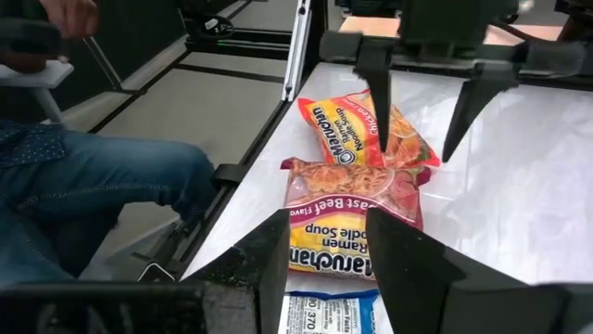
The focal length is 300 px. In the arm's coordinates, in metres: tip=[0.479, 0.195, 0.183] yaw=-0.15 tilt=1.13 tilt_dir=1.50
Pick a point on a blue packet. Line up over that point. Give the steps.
Blue packet: pixel (338, 311)
Where the gripper would land: below the image
Error right in the image ≈ -0.002 m
Error up in the image ≈ 0.015 m
Image right, in the arm's axes = (cos(yaw), sin(yaw)) = (cos(-0.15), sin(-0.15)) = (0.989, -0.149)
Image up, in the arm's axes = (-sin(yaw), cos(yaw)) = (0.149, 0.989)
Move = error right * image right + error up * image up = -0.002 * (0.989, -0.149) + 0.015 * (0.149, 0.989) = (0.000, 0.015) m
New position = tip + move = (0.479, 0.195) + (0.000, 0.015) = (0.479, 0.210) m
Length of the move = sqrt(0.000^2 + 0.015^2) = 0.015 m
Already lined up (within 0.02 m)? 0.015 < 0.02, so yes
